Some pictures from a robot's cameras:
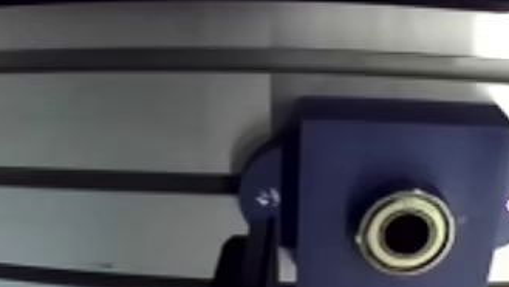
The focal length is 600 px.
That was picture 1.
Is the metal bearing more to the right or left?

Right

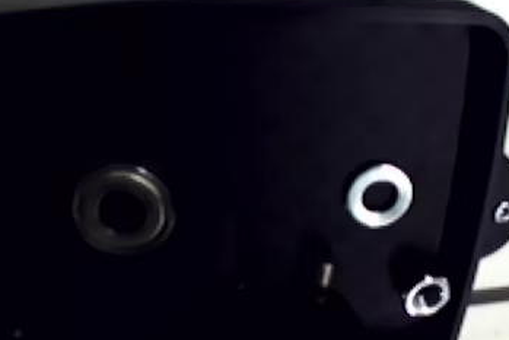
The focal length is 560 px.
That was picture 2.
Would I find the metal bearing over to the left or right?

Left

